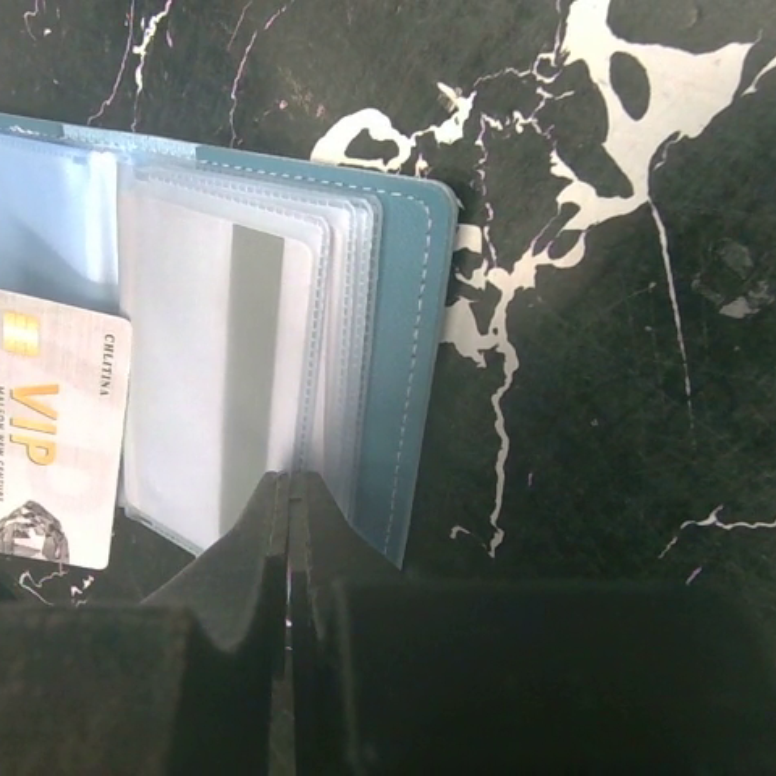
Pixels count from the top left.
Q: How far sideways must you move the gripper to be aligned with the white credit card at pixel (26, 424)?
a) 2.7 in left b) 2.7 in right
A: a
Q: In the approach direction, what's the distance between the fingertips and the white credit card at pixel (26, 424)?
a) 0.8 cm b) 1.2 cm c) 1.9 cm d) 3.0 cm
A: d
